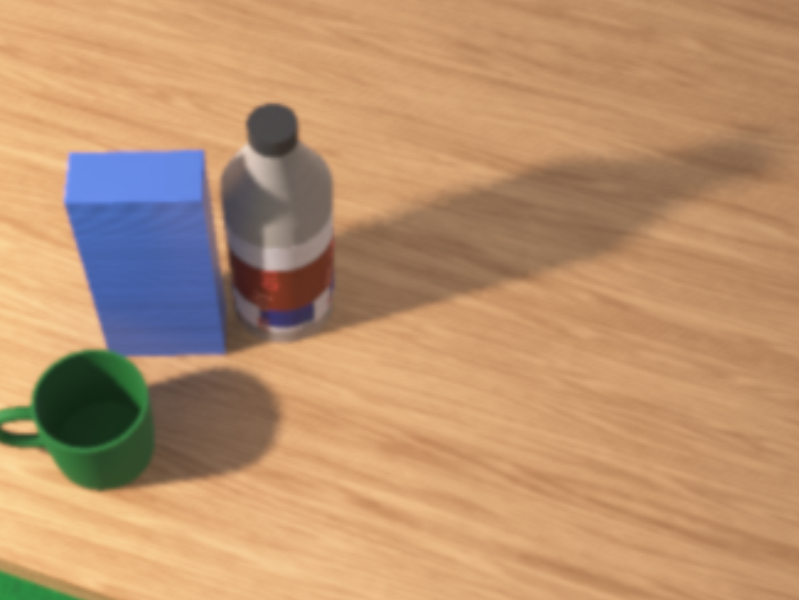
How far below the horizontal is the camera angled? Approx. 57 deg
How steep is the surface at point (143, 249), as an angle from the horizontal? Approx. 90 deg
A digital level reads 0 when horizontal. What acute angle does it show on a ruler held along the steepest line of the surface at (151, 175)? Approx. 0 deg
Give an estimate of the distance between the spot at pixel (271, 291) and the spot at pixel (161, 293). Approx. 0.07 m
